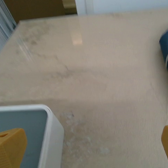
[INFO] distance from camera to the spot at x=122, y=132: 0.20 m
[INFO] the spot at x=85, y=25 depth estimate: 0.40 m
[INFO] the spot at x=70, y=50 camera depth: 0.34 m
[INFO] estimated depth of the spot at x=89, y=154: 0.19 m
[INFO] depth reading for the spot at x=49, y=65: 0.32 m
[INFO] depth order the spot at x=32, y=69 vs the spot at x=141, y=147 - farther: The spot at x=32, y=69
[INFO] the spot at x=49, y=65 ↔ the spot at x=70, y=50 distance: 0.07 m
